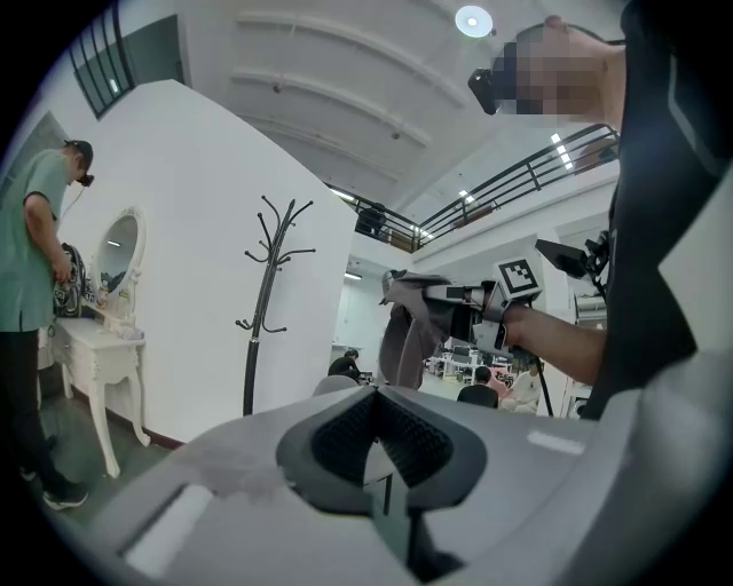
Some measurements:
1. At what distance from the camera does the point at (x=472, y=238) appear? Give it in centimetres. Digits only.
240.2
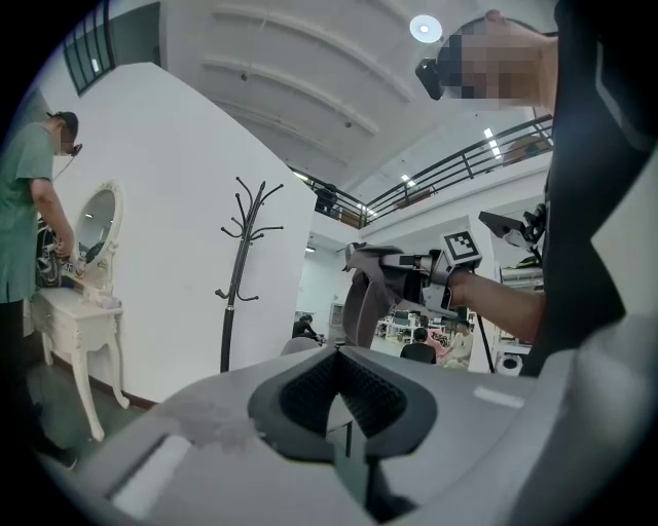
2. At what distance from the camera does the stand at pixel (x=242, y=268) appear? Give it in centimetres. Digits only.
79.2
